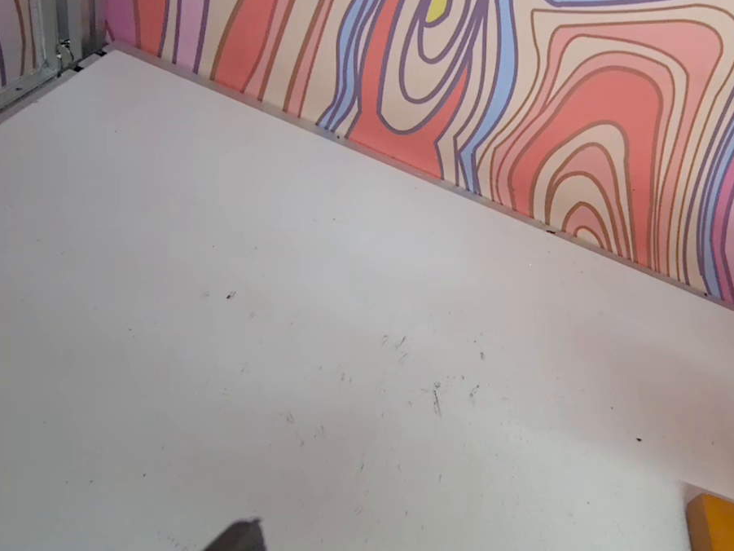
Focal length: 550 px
If you measured from the camera, would point (143, 484) or point (215, 347) be closer? Point (143, 484)
Q: distance between point (311, 214) and point (588, 346), in inches? 9.3 inches
depth of point (588, 346) relative to point (478, 550), how much more
Use inches. 4.7 inches
Work out which of point (376, 491) and point (76, 145) is closer to the camera. Point (376, 491)
Determine the distance from point (76, 145) to point (478, 550). Use inches. 13.7 inches
Find out if point (311, 214) is farther than 11 inches from the camera Yes
